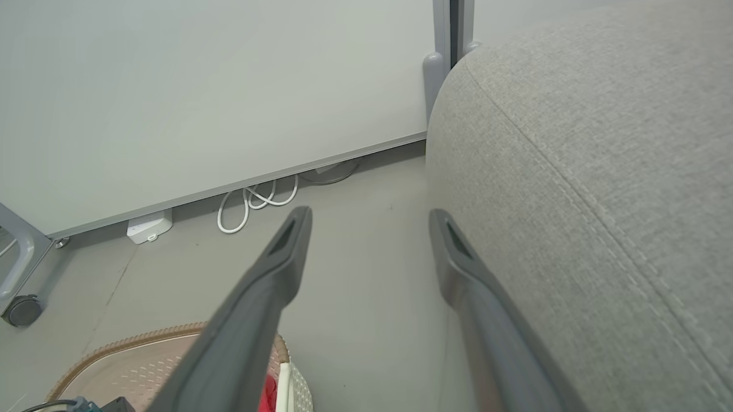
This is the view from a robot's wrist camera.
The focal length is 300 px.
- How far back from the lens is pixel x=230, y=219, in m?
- ~0.688 meters.
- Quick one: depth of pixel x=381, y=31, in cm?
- ~48.7 centimeters.
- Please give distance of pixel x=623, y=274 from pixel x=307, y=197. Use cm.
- ~62.5 centimeters.
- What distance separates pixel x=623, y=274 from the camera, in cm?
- ~11.6 centimeters.
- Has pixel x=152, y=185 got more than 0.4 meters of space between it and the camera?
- Yes.
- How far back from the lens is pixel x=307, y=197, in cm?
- ~68.9 centimeters.
